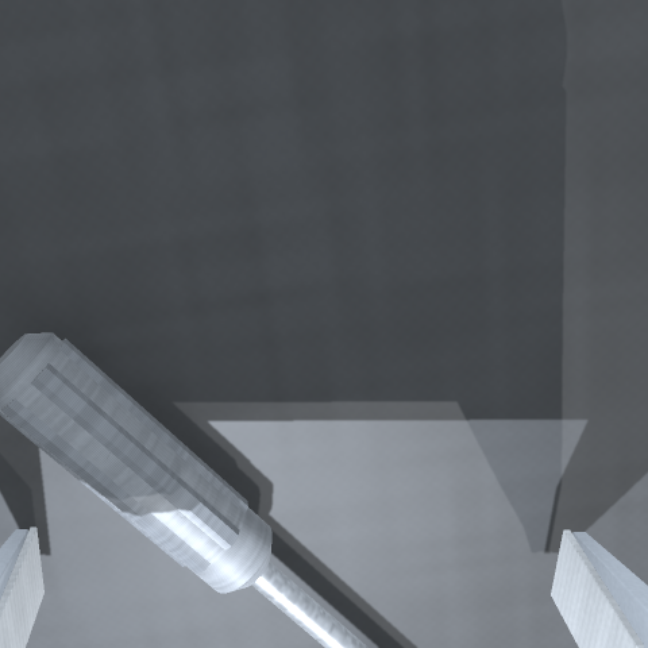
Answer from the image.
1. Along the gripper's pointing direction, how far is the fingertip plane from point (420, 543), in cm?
Roughly 0.7cm.
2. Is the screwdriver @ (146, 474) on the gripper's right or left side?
Left.
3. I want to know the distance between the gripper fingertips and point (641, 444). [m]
Roughly 0.066m.
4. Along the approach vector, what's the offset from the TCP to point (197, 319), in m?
Roughly 0.007m.
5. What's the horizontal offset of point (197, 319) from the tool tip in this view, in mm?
18mm to the left.
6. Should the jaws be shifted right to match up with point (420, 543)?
Yep.
